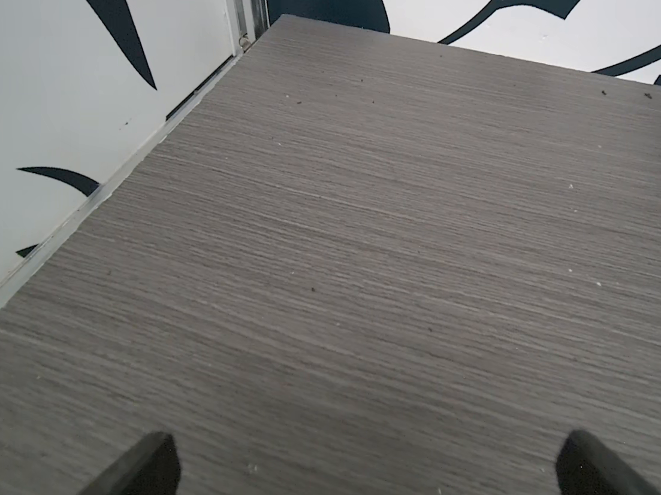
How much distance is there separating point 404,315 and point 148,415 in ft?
0.394

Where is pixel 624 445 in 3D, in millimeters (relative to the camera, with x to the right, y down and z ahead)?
(122, 77, 161)

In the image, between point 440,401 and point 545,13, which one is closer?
point 440,401

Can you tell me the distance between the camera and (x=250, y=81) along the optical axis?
1.111 feet

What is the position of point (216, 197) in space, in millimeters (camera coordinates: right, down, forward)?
(-70, -30, 256)

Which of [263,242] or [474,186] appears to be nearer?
[263,242]

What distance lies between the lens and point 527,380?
17.9cm

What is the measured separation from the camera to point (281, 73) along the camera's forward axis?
34.7cm

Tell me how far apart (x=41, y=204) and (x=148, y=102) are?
0.122m

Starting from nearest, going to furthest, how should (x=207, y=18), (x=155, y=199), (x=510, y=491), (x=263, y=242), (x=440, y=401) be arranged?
(x=510, y=491), (x=440, y=401), (x=263, y=242), (x=155, y=199), (x=207, y=18)

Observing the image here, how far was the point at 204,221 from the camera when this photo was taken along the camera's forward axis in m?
0.244

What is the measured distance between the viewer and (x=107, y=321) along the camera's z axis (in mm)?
206

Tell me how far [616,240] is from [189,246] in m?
0.249

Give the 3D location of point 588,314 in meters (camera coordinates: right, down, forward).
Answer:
(0.133, 0.032, 0.198)

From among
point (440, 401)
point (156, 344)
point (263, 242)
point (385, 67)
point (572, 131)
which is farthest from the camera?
point (385, 67)

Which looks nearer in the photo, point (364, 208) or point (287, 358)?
point (287, 358)

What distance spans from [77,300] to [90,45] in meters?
0.190

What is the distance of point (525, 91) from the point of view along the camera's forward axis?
1.080 ft

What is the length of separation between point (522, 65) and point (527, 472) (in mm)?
330

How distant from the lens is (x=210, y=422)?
0.572ft

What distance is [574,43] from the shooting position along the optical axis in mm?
365

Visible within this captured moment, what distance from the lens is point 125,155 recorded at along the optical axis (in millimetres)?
354

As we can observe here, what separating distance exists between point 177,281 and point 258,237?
0.156 ft
